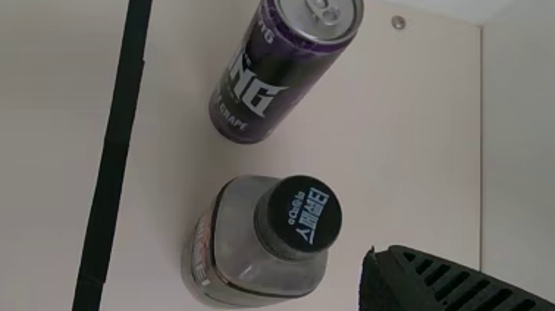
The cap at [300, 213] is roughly four centimetres across.
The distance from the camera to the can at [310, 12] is thirty-two centimetres.
